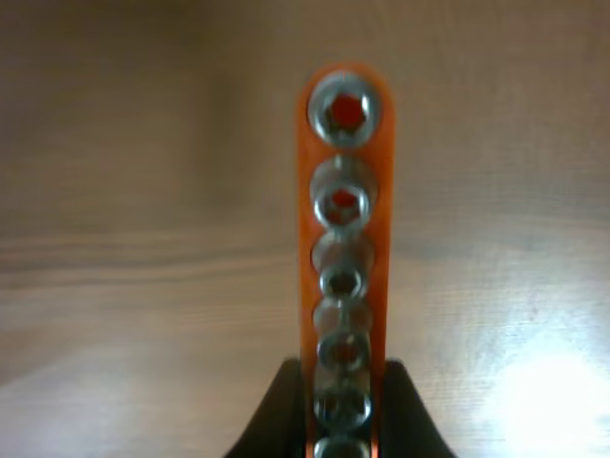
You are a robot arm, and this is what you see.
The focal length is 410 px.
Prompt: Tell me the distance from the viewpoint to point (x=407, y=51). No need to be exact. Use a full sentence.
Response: The depth of point (x=407, y=51) is 18 centimetres.

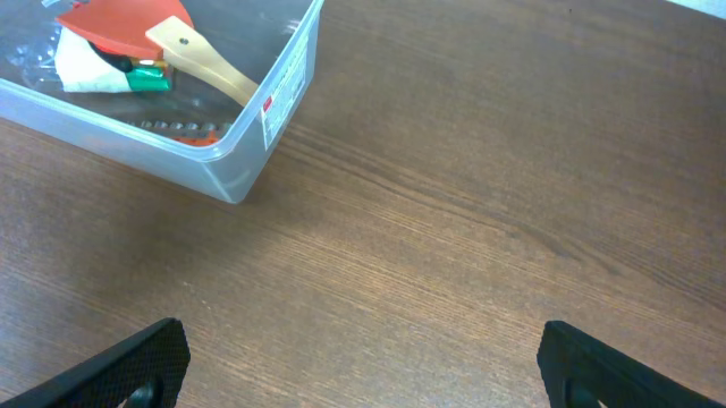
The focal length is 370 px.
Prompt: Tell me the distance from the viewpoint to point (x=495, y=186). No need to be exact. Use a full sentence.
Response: The depth of point (x=495, y=186) is 34 centimetres.

